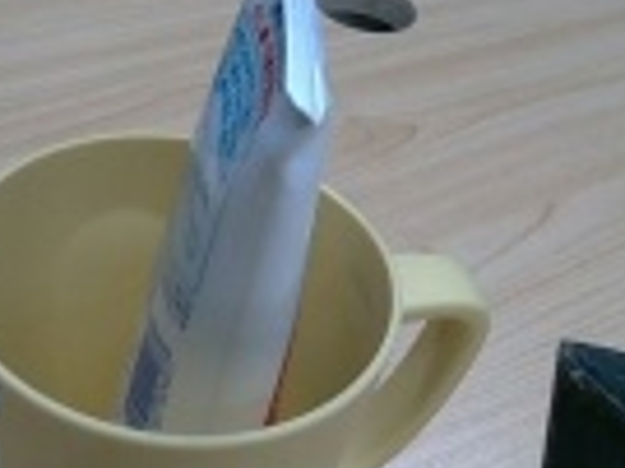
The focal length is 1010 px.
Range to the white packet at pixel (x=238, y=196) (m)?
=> 0.152 m
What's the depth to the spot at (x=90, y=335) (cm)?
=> 23.8 cm
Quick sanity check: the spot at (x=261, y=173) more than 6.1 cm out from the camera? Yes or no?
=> yes
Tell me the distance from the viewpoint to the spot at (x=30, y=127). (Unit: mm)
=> 378 mm
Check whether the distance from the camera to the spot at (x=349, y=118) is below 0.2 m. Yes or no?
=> no
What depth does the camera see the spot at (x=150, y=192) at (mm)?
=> 229 mm
